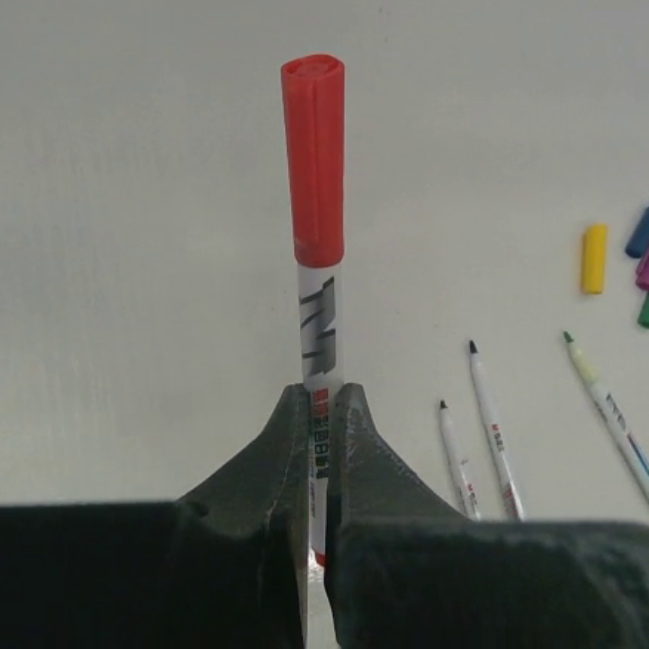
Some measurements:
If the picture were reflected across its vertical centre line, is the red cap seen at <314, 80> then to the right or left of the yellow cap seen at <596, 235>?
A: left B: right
B
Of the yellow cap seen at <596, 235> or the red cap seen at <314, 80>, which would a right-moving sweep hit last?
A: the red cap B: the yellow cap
B
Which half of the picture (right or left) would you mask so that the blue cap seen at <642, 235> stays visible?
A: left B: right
A
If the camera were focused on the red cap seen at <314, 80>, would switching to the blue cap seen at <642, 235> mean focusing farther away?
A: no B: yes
B
